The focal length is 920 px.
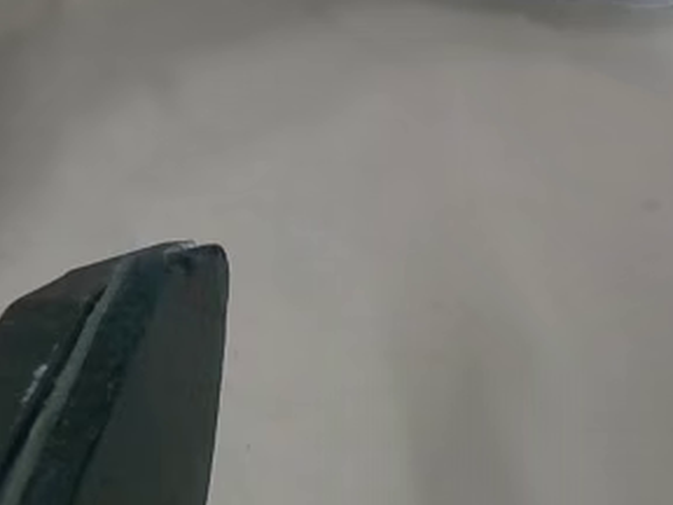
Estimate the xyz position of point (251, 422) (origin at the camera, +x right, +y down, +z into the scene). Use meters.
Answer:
(-0.016, 0.033, 0.187)

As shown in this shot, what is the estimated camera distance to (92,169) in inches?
9.58

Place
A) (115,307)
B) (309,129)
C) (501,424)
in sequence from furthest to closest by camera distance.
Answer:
1. (309,129)
2. (501,424)
3. (115,307)

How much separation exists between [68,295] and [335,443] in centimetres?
11.3

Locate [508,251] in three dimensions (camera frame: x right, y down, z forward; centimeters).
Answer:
(4.3, 0.0, 22.4)

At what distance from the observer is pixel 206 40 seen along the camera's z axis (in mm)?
289

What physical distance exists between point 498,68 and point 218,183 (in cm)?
10.1

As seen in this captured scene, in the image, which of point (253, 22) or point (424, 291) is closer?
point (424, 291)

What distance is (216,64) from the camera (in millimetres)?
280

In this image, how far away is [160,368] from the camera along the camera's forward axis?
0.079m

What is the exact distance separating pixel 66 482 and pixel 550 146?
0.701 ft

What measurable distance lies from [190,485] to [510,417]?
0.114 meters

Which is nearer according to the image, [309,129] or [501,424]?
[501,424]

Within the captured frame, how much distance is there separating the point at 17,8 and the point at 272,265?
0.143 m

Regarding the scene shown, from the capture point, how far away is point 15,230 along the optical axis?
227mm

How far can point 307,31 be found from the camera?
29.5cm

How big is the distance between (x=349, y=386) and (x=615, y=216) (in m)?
0.090

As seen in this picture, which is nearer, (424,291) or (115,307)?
(115,307)

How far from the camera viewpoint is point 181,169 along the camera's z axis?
244 mm

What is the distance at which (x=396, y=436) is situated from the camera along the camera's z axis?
0.185 m

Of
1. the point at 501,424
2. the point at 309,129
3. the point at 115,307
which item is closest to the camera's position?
the point at 115,307

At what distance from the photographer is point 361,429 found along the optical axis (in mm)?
186

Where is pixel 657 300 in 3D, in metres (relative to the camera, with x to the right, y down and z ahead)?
(0.077, 0.012, 0.213)
